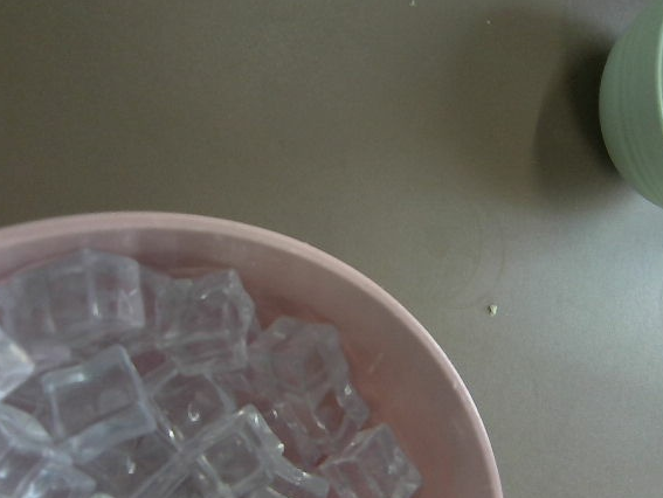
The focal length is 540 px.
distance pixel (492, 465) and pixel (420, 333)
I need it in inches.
They're about 1.8 in apart.
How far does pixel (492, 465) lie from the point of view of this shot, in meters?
0.155 m or so.
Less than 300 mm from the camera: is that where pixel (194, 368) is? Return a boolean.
true
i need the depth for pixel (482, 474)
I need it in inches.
Maybe 6.2 in.
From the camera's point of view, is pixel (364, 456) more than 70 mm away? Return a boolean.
true
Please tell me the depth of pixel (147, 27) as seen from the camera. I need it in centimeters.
21.0 cm from the camera.
